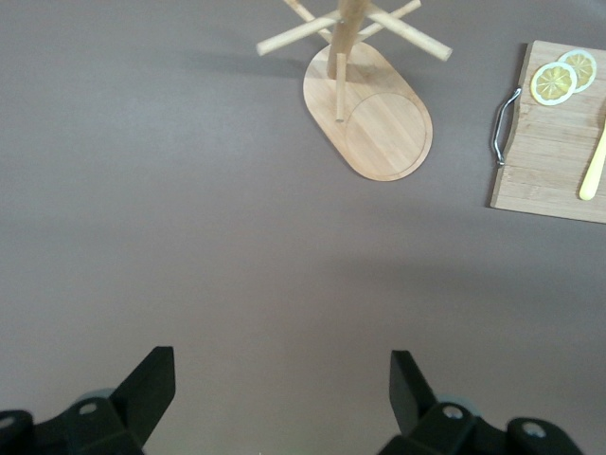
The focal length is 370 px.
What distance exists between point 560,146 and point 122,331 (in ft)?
2.455

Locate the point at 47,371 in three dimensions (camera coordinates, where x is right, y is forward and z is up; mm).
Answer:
(-444, 625, -240)

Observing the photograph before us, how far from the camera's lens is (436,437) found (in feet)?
0.308

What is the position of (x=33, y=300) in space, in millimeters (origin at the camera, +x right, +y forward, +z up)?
(-450, 601, -113)

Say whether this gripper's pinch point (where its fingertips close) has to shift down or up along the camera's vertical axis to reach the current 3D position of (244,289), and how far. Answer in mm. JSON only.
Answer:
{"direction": "down", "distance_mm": 32}

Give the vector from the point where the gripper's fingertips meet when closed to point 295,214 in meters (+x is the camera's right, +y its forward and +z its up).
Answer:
(-0.005, 0.410, 0.089)

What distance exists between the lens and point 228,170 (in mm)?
562

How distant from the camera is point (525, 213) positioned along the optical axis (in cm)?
57.1

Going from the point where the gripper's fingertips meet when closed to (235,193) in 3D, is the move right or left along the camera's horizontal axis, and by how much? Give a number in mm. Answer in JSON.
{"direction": "left", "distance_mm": 99}

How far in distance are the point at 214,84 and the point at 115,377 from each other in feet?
1.688

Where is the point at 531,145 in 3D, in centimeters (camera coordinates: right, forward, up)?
(33.5, 54.0, 12.8)

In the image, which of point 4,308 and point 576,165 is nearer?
point 576,165

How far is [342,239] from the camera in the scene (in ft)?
1.906

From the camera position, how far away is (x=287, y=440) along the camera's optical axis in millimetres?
649

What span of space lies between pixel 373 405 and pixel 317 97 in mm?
517

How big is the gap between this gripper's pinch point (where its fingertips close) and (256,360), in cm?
48.8

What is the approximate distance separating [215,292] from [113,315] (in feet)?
0.583

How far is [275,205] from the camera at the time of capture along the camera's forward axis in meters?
0.571

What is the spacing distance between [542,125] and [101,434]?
62.9 cm

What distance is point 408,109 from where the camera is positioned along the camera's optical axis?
0.535 metres

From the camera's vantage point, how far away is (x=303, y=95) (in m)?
0.541

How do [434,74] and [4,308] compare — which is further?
[4,308]

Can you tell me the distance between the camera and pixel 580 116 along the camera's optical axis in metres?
0.531

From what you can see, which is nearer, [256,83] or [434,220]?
[256,83]

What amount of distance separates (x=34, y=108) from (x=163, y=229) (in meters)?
0.258
